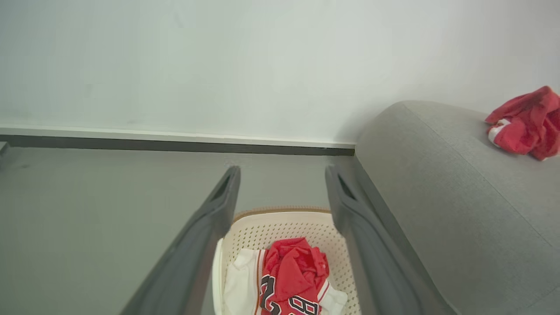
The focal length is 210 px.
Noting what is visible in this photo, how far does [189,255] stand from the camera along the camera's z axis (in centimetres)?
6.6

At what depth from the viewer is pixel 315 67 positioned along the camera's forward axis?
605mm

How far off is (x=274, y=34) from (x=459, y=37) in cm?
61.6

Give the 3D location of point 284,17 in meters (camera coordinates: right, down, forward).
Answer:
(0.008, -0.359, 0.499)

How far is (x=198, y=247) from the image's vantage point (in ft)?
0.231

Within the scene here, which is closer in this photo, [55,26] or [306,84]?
[55,26]

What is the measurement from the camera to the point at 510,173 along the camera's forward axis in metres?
0.423

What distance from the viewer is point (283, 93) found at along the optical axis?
24.98 inches

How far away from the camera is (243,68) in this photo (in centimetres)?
55.4

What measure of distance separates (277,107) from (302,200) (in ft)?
0.993

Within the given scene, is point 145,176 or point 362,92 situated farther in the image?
point 362,92

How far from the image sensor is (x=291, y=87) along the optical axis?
2.065 feet

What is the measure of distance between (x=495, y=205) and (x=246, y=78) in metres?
0.630

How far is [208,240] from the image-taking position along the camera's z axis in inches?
2.98

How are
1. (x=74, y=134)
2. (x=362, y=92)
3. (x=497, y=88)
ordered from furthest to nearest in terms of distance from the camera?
(x=497, y=88) → (x=362, y=92) → (x=74, y=134)

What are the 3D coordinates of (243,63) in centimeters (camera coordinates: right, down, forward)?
(-9.6, -27.0, 54.7)

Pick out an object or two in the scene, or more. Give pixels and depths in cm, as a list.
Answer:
- white cloth (239, 279): 45.7 cm
- crumpled red jersey (293, 279): 42.4 cm

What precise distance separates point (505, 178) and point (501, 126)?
15.6 centimetres
